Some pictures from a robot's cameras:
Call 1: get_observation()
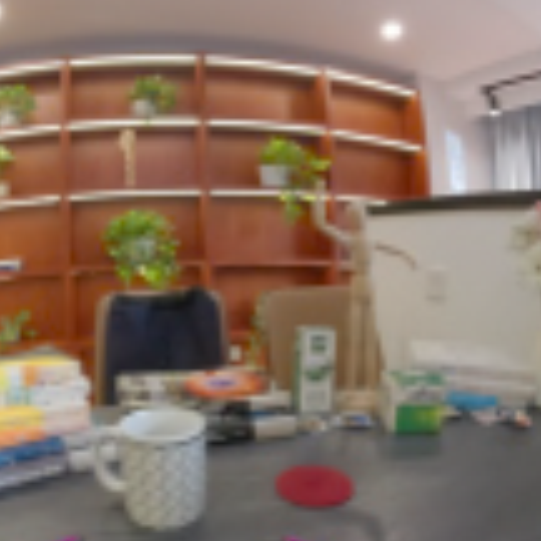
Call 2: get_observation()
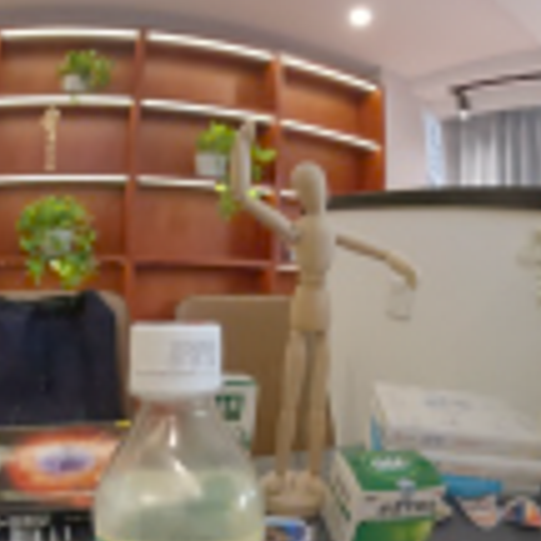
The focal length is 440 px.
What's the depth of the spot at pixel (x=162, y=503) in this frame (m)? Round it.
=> Roughly 0.1 m.
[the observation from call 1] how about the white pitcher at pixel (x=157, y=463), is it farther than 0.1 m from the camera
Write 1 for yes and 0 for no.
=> 1
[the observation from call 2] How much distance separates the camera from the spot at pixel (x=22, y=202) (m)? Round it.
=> Depth: 2.0 m.
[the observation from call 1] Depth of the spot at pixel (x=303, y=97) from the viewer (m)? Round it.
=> The depth is 2.9 m.
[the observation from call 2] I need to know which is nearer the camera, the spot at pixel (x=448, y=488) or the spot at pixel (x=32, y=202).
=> the spot at pixel (x=448, y=488)
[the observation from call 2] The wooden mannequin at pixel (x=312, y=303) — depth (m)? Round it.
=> Estimated at 0.4 m.
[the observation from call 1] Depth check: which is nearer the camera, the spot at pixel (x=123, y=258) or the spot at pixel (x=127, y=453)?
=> The spot at pixel (x=127, y=453), it seems.
